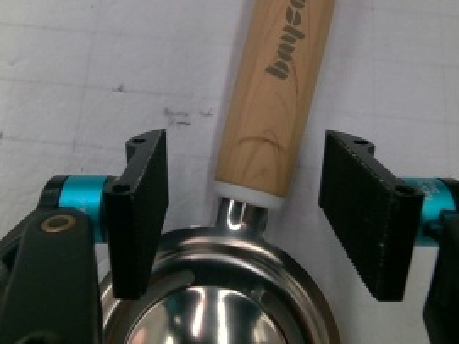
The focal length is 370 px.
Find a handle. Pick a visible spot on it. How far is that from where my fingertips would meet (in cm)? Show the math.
Where the fingertips would meet: pixel (241, 165), depth ≈ 11.4 cm
Handle: pixel (283, 51), depth ≈ 10.2 cm
Ahead = object depth - fingertip depth = 10.2 - 11.4 = -1.2 cm
Right of the fingertips ≈ 1.1 cm
Down from the fingertips ≈ -3.2 cm
Total distance = sqrt(ahead^2 + right^2 + down^2) = sqrt((-1.2)^2 + 1.1^2 + (-3.2)^2) = 3.6 cm
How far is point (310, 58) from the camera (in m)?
0.10
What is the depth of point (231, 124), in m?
0.10
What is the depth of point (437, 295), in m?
0.07
